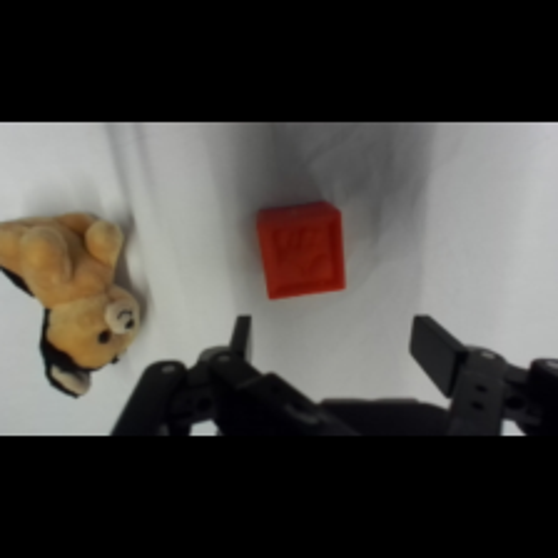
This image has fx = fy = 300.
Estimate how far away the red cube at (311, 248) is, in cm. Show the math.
Real span ≈ 5.3 cm
Endpoints: (262, 255), (341, 244)
Span in the image = √((341 − 262)² + (255 − 244)²) = 80 px
Depth = focal length × real span ÷ span in the image = 300 × 5.3 ÷ 80 = 19.9 cm
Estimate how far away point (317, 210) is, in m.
0.21
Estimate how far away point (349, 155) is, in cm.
22.5
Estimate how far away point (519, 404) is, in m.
0.10
